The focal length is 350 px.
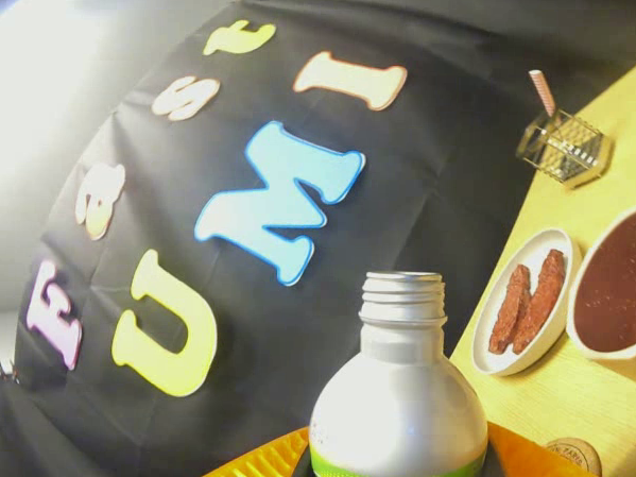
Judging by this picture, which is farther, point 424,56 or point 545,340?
point 424,56

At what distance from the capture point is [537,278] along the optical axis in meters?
0.347

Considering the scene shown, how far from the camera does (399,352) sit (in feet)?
0.317

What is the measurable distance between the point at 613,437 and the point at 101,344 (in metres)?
1.022

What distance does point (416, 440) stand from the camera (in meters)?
0.079

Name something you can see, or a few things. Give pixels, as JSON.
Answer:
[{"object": "coaster", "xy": [574, 454]}]

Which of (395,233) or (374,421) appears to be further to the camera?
(395,233)

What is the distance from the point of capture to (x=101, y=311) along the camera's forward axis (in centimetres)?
79.2

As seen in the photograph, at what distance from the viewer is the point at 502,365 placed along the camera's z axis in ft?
0.975

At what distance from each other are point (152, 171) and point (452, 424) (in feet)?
3.232

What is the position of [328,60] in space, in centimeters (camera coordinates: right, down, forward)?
(-0.3, -58.1, 87.0)

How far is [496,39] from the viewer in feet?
2.154

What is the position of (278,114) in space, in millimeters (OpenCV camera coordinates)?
(-113, -360, 832)

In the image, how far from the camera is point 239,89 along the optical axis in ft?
2.961

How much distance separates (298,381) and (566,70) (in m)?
1.013

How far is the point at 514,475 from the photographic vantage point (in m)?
0.069

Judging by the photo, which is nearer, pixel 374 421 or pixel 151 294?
pixel 374 421

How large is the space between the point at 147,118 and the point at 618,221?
1.200 metres
